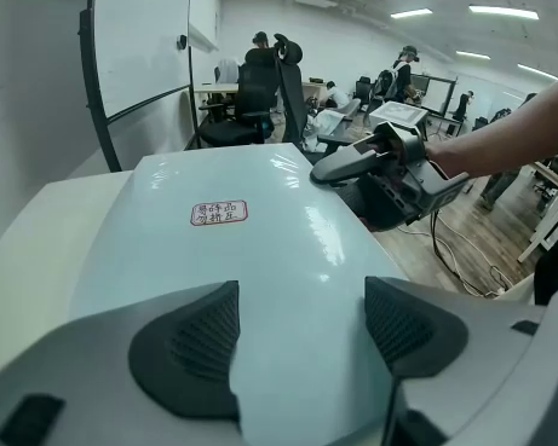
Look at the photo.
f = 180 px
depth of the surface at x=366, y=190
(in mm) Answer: It's roughly 231 millimetres from the lens.
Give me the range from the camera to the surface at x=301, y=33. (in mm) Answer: I'd estimate 2913 millimetres.
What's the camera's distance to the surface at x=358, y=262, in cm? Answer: The depth is 11.0 centimetres.
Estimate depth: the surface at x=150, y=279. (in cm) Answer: 11.2 centimetres or so.
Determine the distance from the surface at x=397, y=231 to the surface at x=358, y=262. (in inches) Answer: Straight line: 53.0 inches.
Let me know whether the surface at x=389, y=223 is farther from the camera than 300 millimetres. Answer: Nope
